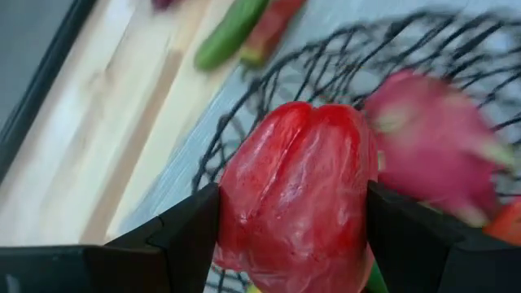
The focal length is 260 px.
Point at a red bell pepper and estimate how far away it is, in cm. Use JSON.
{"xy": [297, 203], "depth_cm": 9.0}
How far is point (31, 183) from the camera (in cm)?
39.4
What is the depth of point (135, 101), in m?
0.38
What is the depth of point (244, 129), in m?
0.33
